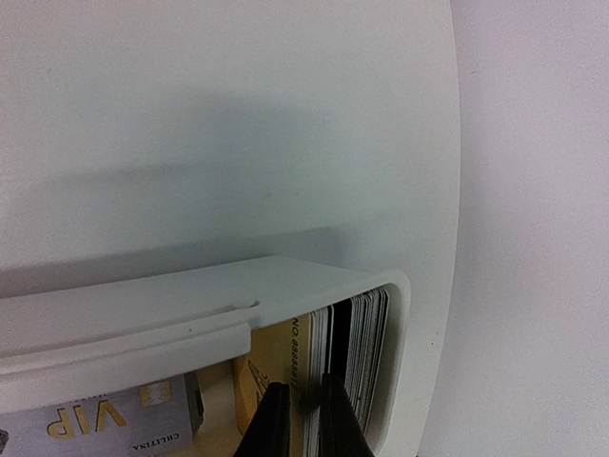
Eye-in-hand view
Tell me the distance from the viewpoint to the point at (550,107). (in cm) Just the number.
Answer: 21.7
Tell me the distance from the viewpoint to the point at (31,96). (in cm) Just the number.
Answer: 7.4
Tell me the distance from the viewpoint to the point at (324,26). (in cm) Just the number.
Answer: 14.5
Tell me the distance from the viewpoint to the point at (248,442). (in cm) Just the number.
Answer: 6.3
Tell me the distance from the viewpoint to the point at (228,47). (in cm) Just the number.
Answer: 11.6
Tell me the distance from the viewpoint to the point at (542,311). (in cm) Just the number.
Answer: 24.8
